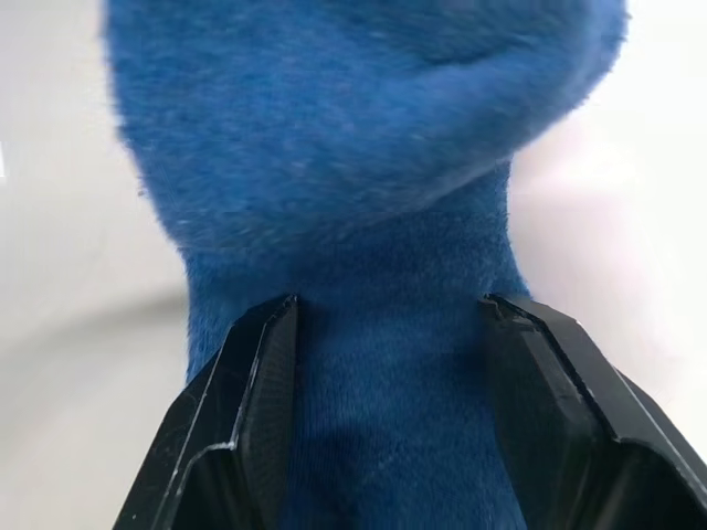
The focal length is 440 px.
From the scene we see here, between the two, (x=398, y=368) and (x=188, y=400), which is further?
(x=398, y=368)

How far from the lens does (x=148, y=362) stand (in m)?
0.098

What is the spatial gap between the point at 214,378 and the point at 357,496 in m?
0.042

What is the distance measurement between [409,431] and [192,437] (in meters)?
0.047

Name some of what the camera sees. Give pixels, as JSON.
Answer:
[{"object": "fuzzy blue sock", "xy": [365, 167]}]

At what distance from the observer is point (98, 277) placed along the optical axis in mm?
106

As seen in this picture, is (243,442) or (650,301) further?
(650,301)

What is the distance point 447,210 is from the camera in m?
0.096

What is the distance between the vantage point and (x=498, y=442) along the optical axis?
8.1 cm

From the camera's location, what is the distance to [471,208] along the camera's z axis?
97 millimetres

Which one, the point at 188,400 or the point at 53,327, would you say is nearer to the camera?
the point at 188,400

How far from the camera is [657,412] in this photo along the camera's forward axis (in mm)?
60

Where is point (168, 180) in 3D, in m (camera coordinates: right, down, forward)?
(-0.035, -0.017, 0.086)

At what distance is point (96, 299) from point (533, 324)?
98mm

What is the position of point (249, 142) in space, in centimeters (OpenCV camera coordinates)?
(-1.8, -2.2, 7.7)

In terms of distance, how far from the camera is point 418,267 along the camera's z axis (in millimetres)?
97

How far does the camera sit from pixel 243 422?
0.062m
